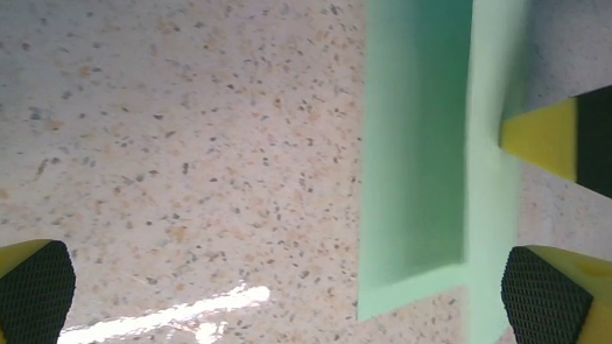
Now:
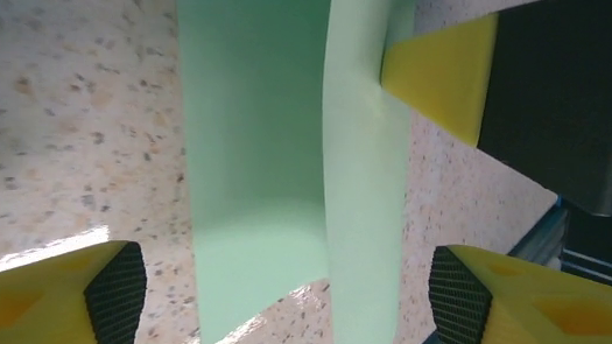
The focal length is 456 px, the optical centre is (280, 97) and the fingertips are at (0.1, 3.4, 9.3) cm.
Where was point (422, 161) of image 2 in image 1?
[533, 207]
